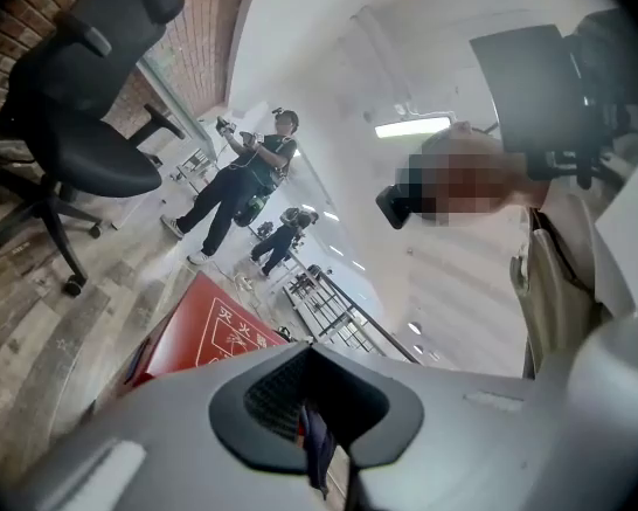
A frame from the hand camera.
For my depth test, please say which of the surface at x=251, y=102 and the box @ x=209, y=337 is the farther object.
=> surface at x=251, y=102
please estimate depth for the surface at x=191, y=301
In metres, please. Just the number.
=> 0.180
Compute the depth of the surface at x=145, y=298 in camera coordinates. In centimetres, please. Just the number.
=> 61.1
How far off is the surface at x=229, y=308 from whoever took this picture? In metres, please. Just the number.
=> 0.249
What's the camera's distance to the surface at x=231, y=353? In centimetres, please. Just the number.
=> 18.2
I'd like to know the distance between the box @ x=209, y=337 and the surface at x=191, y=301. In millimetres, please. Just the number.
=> 51
